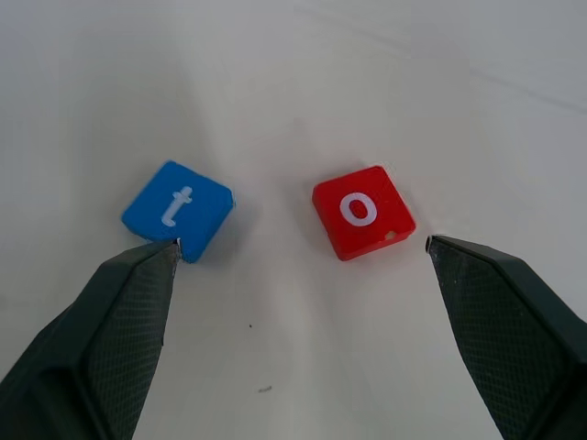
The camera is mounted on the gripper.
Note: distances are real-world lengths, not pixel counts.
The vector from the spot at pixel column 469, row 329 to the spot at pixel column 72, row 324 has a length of 0.08 m.
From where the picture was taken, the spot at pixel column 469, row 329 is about 0.08 m away.
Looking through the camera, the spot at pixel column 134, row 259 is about 0.08 m away.
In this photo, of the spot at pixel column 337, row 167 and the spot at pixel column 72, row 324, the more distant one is the spot at pixel column 337, row 167.
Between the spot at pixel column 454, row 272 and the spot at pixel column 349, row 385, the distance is 0.06 m.
